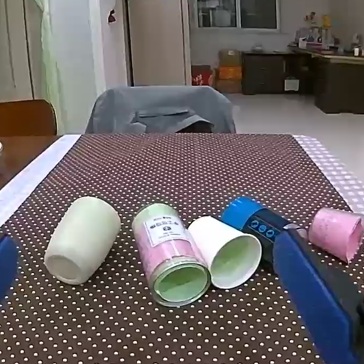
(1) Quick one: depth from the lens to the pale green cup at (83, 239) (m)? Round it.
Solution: ~0.38 meters.
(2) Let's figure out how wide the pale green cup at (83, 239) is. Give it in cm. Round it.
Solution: ~7 centimeters.
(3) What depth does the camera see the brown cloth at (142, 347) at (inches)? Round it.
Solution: ~11 inches.
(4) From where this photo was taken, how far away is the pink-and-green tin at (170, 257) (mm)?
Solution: ~339 millimeters.
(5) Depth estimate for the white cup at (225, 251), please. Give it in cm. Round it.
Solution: ~37 centimeters.
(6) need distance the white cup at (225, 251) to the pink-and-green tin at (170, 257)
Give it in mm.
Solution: ~77 millimeters.
